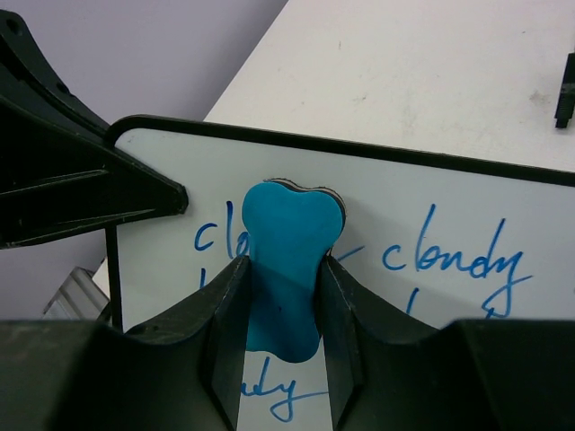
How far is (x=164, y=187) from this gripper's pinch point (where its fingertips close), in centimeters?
6.3

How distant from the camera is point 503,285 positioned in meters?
0.16

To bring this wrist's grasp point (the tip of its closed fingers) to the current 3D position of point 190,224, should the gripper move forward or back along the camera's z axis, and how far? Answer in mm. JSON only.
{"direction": "forward", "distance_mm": 26}

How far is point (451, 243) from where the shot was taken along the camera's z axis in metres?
0.16

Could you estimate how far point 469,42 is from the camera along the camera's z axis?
431 mm

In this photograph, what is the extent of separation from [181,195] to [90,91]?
0.49 m

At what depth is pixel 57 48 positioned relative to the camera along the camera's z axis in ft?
1.62

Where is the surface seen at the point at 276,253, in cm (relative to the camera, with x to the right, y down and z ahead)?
(-0.4, 1.5, 13.7)

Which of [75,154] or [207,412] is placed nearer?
[207,412]

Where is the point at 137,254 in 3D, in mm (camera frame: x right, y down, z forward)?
(-77, 21, 184)

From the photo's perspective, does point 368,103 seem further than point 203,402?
Yes

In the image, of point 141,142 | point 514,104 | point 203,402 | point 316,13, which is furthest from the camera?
point 316,13

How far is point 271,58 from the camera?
0.63 m

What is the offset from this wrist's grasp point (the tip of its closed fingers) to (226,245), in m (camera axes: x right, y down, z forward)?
(-0.026, -0.003, 0.027)

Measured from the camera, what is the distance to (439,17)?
0.48m

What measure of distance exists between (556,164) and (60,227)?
0.39m

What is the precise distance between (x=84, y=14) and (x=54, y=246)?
0.36m

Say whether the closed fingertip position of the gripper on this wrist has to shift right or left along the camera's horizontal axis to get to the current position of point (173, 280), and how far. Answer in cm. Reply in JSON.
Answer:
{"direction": "left", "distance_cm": 5.6}

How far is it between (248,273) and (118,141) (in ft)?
0.29

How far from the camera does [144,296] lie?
0.624 ft

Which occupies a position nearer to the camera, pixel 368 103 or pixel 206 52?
pixel 368 103

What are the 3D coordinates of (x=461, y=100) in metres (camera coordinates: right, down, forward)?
(0.200, -0.130, 0.399)

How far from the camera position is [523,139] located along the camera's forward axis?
34.3cm

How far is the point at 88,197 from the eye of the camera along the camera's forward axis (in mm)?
161

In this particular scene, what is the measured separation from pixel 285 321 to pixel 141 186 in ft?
0.29

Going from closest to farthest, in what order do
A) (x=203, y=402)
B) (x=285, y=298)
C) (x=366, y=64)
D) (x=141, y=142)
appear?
(x=203, y=402) < (x=285, y=298) < (x=141, y=142) < (x=366, y=64)

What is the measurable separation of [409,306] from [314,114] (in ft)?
1.26
